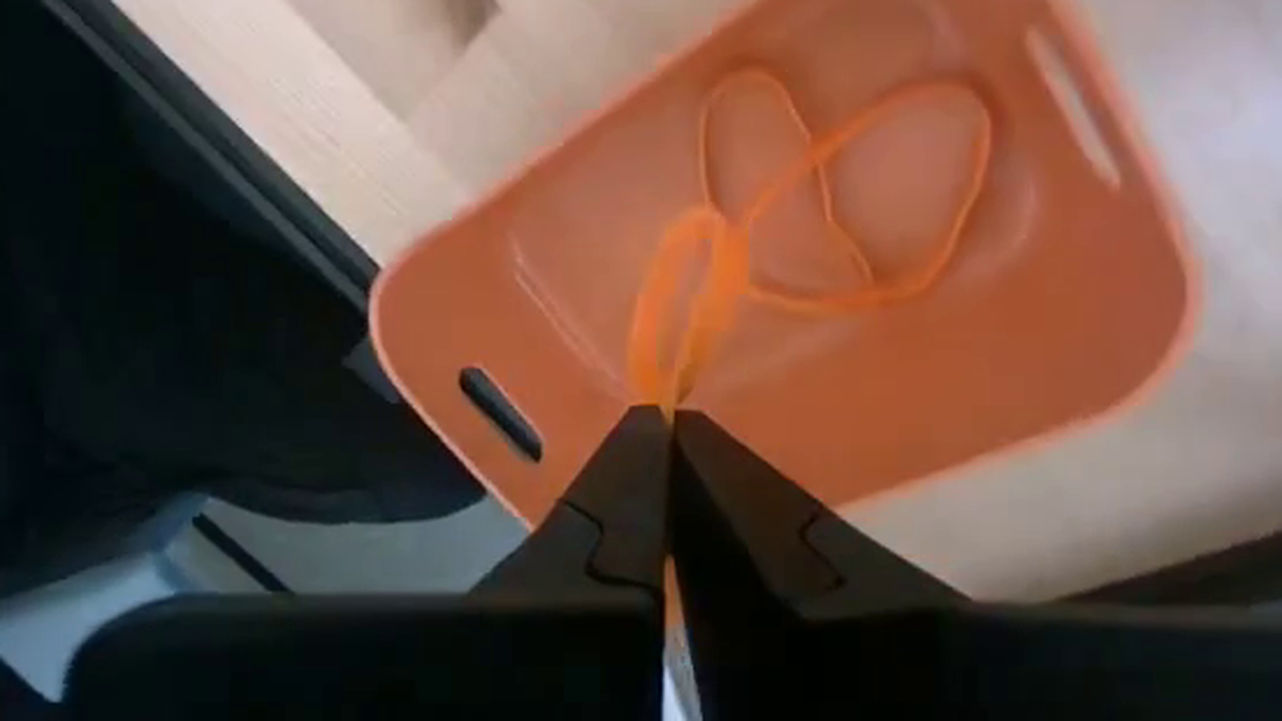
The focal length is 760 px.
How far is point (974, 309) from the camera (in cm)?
17.8
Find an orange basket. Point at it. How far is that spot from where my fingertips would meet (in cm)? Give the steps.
Where the fingertips would meet: pixel (676, 435), depth ≈ 10.9 cm
Orange basket: pixel (875, 161), depth ≈ 18.2 cm
Forward = object depth − fingertip depth = 18.2 − 10.9 = 7.3 cm
Right of the fingertips ≈ 5.5 cm
Down from the fingertips ≈ -5.4 cm
Distance = √(forward² + right² + down²) = √(7.3² + 5.5² + (-5.4)²) = 10.6 cm
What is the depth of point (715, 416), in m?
0.22
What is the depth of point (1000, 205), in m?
0.17
